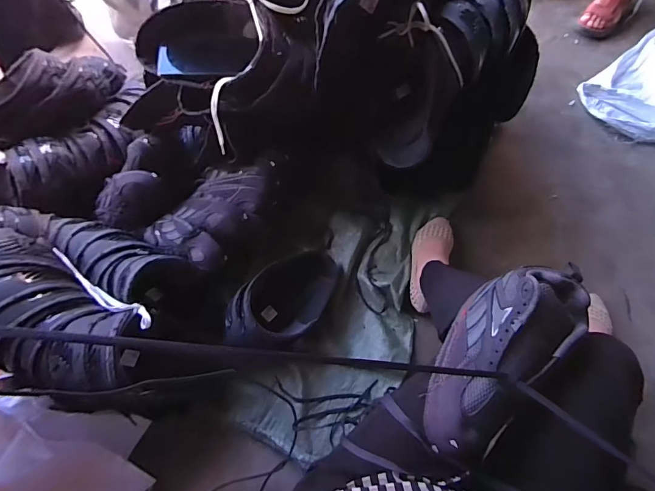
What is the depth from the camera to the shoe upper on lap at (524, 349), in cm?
45.1
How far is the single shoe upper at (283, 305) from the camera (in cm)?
82.7
